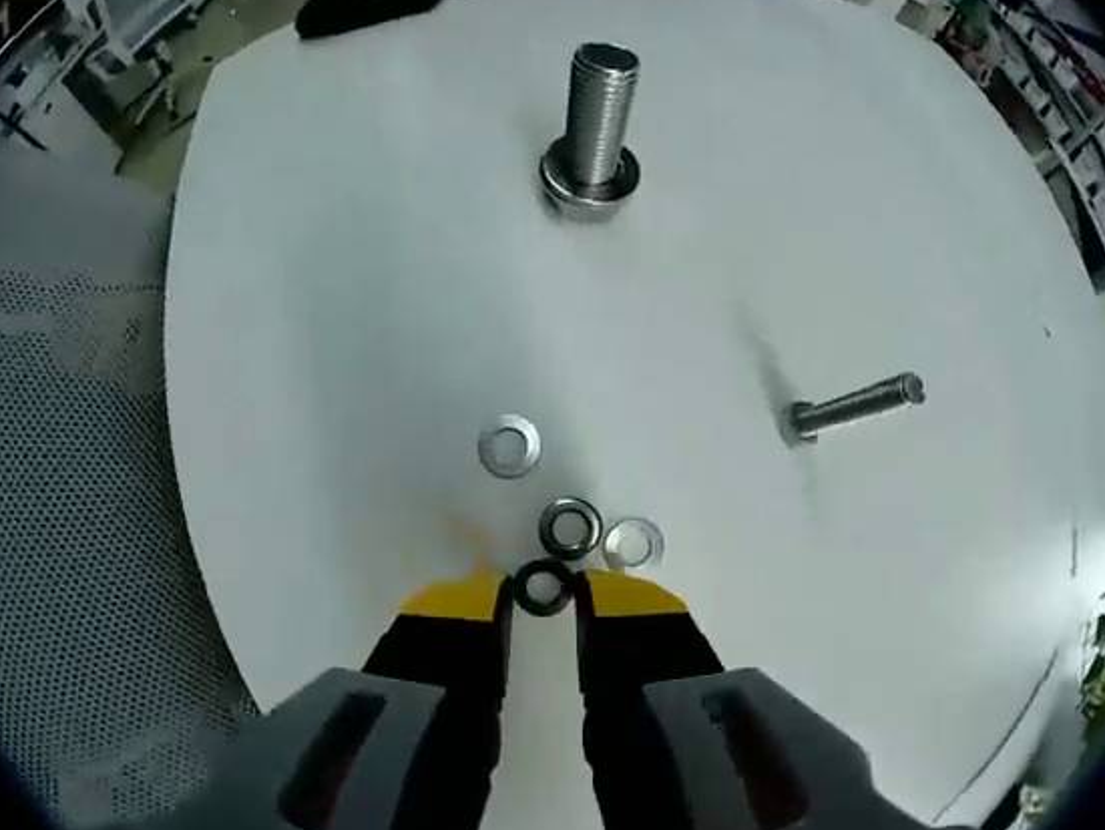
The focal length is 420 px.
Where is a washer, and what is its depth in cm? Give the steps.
Location: (565, 507)
Edge pixels: (539, 528), (601, 528)
Size in the image = 601 - 539 = 62 px
True size ≈ 2.0 cm
Depth = focal length * true size / size in the image = 420 * 2.0 / 62 = 13.5 cm
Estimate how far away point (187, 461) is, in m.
0.133
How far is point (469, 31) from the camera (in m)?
0.188
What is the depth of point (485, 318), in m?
0.144
